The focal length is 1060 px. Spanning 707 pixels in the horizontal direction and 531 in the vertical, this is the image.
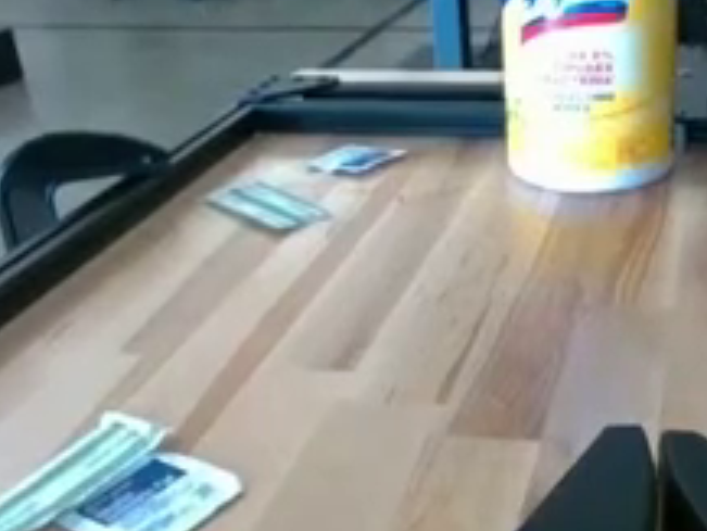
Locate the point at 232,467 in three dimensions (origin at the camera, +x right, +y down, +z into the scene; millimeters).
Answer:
(-43, 77, 416)

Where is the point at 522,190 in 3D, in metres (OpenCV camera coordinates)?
(0.106, -0.046, 0.651)

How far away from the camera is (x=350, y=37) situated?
392.1cm

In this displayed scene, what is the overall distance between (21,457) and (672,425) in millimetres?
255

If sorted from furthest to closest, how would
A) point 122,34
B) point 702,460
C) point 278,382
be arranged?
point 122,34 > point 278,382 > point 702,460

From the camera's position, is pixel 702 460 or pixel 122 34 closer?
pixel 702 460

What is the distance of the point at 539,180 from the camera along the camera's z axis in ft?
2.123

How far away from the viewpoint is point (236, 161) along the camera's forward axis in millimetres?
749

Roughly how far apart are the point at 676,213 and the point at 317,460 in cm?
29.0

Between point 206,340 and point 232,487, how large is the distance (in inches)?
4.76

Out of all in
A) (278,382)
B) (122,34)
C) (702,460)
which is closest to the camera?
(702,460)

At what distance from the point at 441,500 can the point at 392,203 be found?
296 millimetres

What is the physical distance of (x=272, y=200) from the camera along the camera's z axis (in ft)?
2.185

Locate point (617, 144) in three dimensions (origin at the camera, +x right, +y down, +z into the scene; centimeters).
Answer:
(15.8, -7.3, 61.9)

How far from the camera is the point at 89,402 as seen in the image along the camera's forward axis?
0.475 m

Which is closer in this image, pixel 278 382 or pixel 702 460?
pixel 702 460

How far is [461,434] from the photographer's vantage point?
41.3cm

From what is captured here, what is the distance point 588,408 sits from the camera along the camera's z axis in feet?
1.370

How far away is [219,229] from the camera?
64.1 cm

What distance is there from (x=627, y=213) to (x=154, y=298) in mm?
263

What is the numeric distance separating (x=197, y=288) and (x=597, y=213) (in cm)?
22.7

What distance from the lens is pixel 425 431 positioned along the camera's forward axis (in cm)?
41.9
